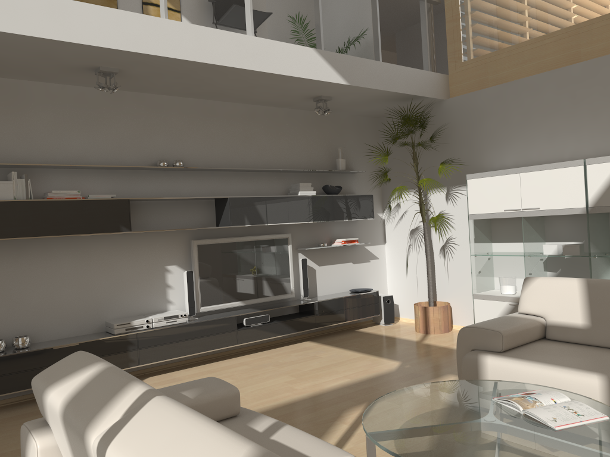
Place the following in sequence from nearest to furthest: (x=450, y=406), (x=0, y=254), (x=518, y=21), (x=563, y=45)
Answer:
(x=450, y=406) → (x=0, y=254) → (x=563, y=45) → (x=518, y=21)

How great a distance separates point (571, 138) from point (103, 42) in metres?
4.22

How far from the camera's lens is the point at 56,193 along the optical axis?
4.38 metres

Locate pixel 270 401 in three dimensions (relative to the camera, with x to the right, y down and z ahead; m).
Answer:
(-0.26, 1.32, 4.01)

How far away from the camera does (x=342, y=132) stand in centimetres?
667

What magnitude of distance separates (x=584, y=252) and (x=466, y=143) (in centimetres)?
175

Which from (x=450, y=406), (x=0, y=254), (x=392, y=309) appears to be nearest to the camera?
(x=450, y=406)

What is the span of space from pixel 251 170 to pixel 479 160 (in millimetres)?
2525

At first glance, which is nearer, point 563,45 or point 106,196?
point 106,196

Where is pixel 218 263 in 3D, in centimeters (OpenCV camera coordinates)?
(-89, 37, 546)

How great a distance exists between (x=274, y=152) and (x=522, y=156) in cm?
266

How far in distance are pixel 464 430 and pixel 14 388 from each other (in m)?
3.48

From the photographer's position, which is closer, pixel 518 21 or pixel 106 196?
pixel 106 196

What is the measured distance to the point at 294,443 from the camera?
219 cm

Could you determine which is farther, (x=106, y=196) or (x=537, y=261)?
(x=537, y=261)

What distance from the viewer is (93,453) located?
4.89 feet

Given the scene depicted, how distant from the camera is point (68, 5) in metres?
3.69

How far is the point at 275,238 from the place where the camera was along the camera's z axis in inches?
232

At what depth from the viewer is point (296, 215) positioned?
5.83m

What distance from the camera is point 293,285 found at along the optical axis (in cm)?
603

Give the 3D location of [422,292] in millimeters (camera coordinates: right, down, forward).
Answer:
(1471, 801, 6607)

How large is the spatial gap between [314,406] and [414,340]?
2220mm

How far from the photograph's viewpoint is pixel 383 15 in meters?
10.5
